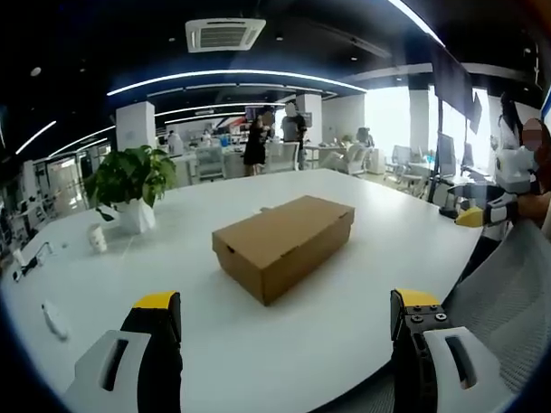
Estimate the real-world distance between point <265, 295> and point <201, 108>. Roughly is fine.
6.9 m
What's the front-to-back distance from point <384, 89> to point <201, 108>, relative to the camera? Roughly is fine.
1.4 m
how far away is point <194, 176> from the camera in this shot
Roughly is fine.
3.2 m
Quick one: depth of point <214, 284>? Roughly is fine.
0.3 m
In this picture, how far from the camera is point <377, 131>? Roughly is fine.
4.8 m
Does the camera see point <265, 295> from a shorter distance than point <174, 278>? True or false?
true
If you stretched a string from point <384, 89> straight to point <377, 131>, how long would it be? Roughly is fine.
1.4 m
